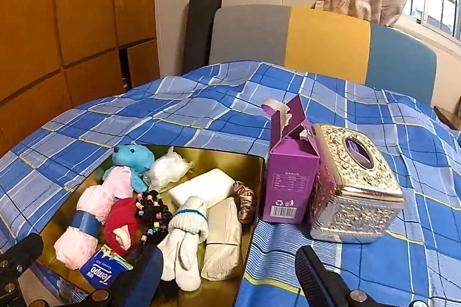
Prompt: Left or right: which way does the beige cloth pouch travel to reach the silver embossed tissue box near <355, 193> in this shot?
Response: right

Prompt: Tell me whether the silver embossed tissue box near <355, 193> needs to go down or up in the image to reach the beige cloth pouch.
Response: down

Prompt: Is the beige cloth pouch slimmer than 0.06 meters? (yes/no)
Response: yes

